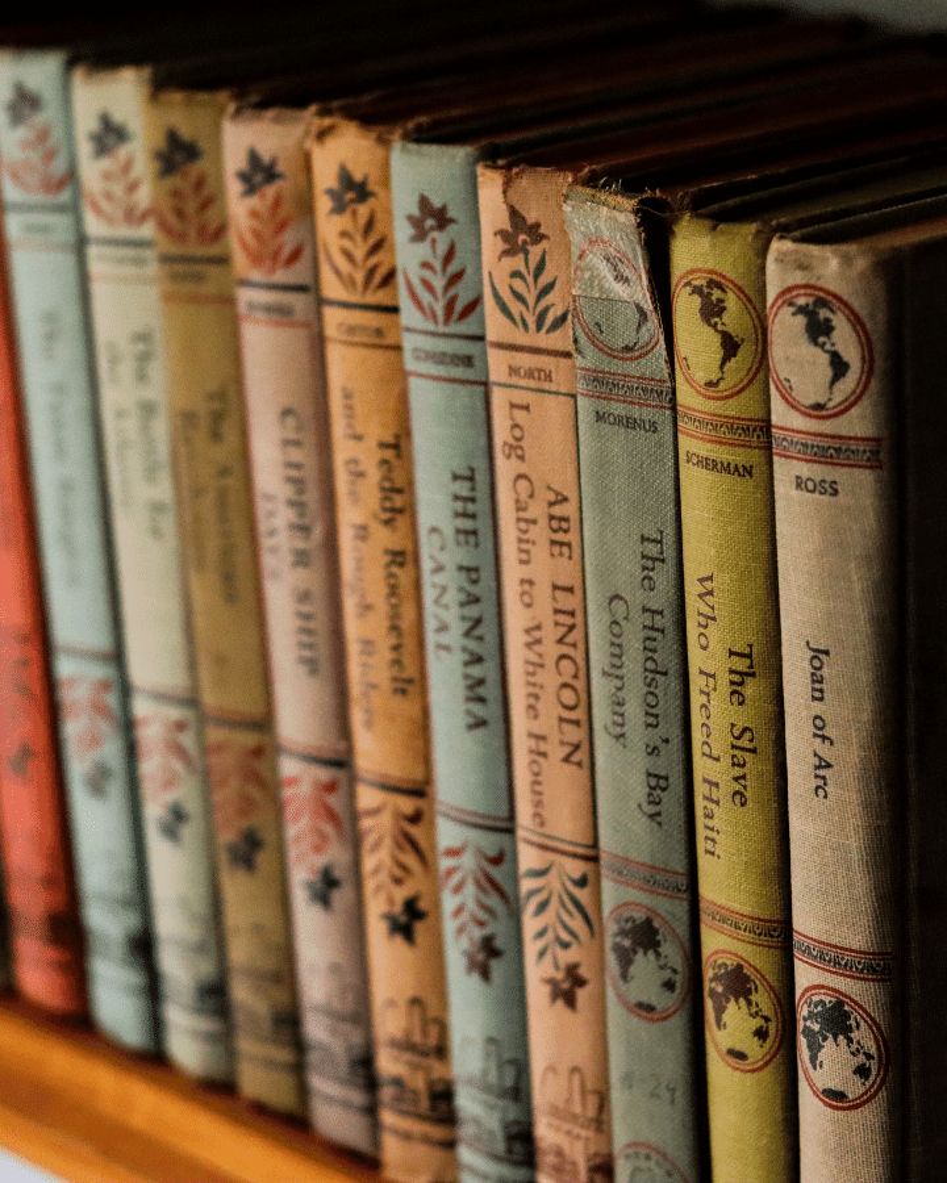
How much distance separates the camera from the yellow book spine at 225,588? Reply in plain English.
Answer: About 56.8 cm from the camera.
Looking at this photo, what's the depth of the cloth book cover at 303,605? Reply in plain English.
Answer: It's roughly 55.2 cm from the lens.
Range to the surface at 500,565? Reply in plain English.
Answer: I'd estimate 51.7 cm.
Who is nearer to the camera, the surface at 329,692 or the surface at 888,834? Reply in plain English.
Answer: The surface at 888,834, I think.
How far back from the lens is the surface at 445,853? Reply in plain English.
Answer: Close to 54.3 cm.
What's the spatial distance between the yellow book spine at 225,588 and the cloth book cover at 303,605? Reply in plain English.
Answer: Around 2.4 cm.
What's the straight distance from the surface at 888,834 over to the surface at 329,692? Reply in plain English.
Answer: I'd say 13.5 cm.
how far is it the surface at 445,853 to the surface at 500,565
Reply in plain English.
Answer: roughly 6.4 cm
